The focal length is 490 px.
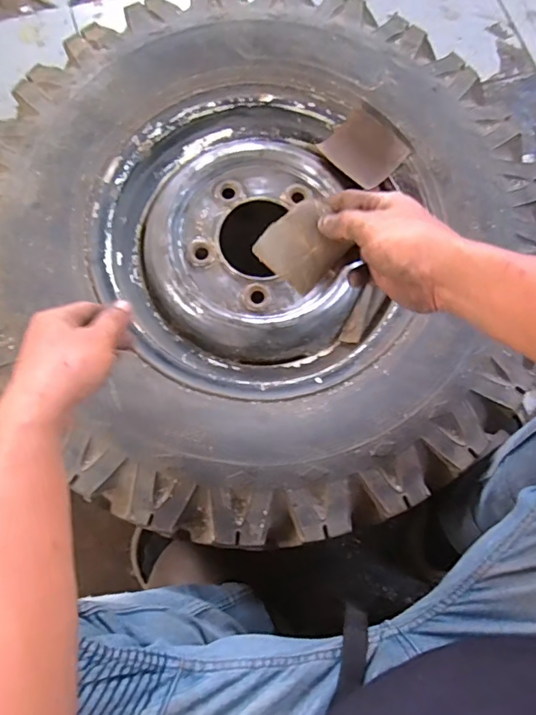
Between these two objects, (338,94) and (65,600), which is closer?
(65,600)

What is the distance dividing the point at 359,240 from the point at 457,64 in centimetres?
48.5

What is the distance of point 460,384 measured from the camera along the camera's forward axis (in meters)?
0.583

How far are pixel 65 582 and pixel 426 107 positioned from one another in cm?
67.8

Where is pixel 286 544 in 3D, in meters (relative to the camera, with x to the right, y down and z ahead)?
(0.022, 0.219, 0.579)

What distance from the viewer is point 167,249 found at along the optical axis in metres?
0.647

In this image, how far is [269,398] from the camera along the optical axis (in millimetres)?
600

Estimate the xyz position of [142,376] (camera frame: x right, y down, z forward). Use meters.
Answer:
(-0.149, 0.023, 0.585)

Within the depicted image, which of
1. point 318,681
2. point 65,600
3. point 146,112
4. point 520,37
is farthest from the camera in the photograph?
point 520,37

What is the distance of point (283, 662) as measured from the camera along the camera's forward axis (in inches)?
16.92

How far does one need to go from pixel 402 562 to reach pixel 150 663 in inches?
18.33

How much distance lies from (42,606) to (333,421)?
1.203 feet

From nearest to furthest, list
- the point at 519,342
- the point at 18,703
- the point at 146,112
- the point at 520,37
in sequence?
the point at 18,703, the point at 519,342, the point at 146,112, the point at 520,37

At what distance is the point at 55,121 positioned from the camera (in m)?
0.635

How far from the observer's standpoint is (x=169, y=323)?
2.170 ft

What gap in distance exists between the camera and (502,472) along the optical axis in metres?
0.547

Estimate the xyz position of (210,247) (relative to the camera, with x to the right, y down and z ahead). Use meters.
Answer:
(-0.077, -0.147, 0.663)

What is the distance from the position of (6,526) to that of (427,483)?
0.457 m

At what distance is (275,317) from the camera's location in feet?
2.079

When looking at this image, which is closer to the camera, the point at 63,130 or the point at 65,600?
the point at 65,600

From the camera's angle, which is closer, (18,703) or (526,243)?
(18,703)

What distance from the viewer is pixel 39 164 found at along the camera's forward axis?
0.627m

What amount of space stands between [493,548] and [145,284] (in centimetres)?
51.7
